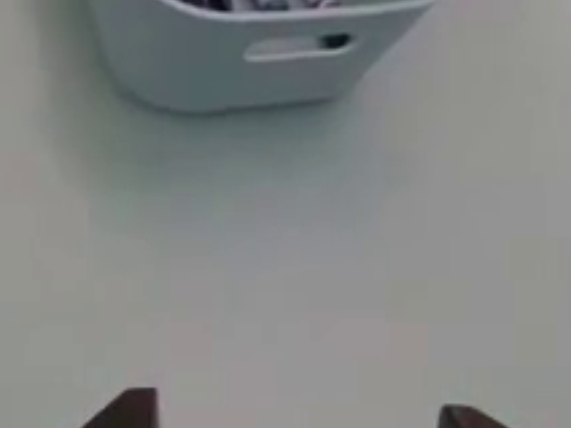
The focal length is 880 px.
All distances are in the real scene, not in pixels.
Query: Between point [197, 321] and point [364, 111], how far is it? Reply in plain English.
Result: Point [364, 111] and point [197, 321] are 9.6 cm apart.
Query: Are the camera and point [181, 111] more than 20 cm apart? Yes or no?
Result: Yes.
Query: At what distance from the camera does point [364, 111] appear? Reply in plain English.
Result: Relative to the camera, point [364, 111] sits at a depth of 29.4 cm.
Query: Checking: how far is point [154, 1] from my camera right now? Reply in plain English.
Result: Seen from the camera, point [154, 1] lies at a depth of 22.4 cm.
